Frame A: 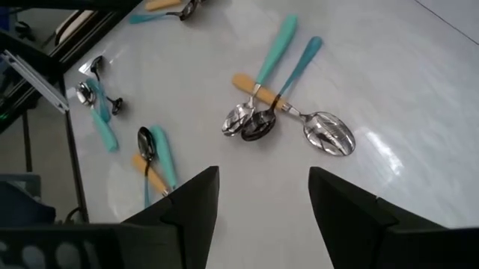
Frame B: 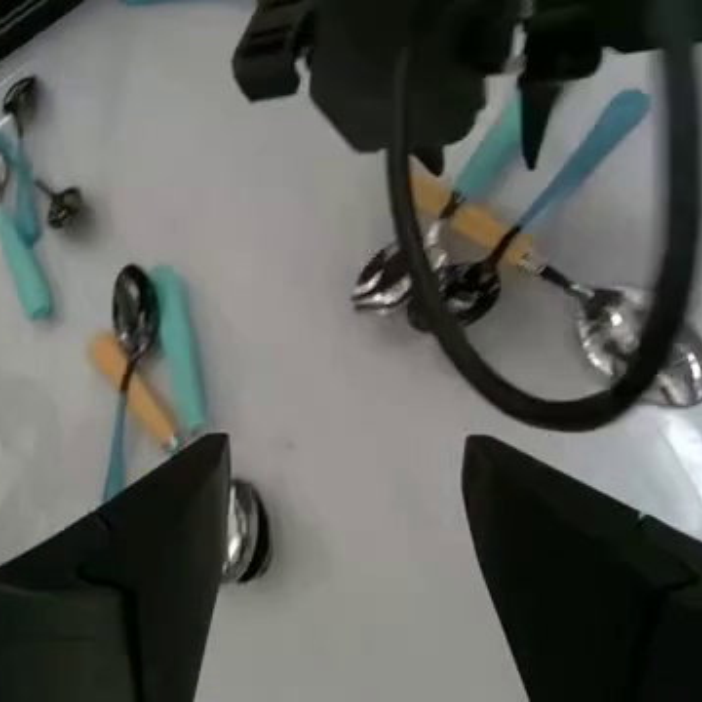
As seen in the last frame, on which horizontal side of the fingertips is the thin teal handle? right
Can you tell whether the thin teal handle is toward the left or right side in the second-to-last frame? left
